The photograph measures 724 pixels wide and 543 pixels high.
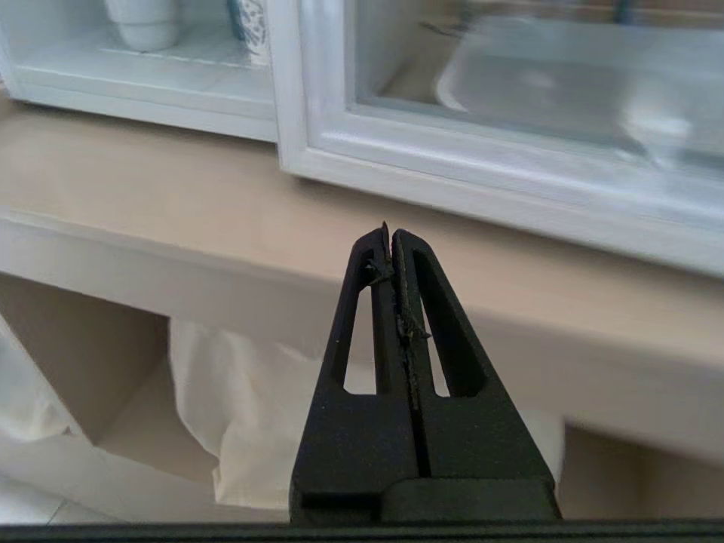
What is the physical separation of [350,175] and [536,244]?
5.44 inches

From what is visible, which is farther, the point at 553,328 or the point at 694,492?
the point at 694,492

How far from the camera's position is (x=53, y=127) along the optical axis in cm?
48.2

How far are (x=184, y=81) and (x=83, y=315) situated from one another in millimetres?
393

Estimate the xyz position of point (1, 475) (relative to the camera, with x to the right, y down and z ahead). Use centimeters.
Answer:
(-82.6, 46.6, 108.4)

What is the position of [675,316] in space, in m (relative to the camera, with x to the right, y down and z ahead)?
(0.185, 0.027, 0.293)

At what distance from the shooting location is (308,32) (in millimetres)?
302

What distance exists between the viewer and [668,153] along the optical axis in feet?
0.962

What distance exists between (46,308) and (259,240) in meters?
0.421

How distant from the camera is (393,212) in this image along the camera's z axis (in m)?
0.370

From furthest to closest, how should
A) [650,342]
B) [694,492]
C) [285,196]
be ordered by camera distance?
[694,492] → [285,196] → [650,342]

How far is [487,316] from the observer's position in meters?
0.298

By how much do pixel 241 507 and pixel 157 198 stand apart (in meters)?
0.492

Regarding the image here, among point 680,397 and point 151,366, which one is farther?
point 151,366

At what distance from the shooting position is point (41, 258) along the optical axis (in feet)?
1.377

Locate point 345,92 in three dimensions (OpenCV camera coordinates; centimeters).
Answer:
(-1.2, -11.9, 32.4)

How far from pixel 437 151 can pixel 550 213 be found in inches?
3.24

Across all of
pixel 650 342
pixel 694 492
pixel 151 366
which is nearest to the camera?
pixel 650 342

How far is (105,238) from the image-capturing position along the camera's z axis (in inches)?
14.37

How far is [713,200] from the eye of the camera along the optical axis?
275 mm

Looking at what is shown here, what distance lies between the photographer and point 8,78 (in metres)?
0.493

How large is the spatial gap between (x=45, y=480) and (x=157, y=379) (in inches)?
17.04
